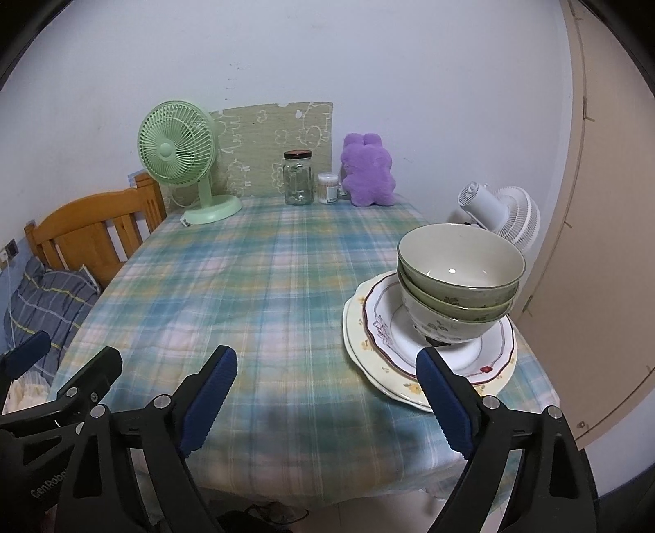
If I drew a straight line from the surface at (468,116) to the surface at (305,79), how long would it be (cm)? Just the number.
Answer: 52.9
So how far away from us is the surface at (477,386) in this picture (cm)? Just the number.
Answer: 17.8
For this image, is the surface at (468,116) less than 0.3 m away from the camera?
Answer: no
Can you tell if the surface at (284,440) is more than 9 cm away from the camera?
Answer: yes
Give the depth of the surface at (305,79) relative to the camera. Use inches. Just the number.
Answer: 20.7
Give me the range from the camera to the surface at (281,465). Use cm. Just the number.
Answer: 17.5
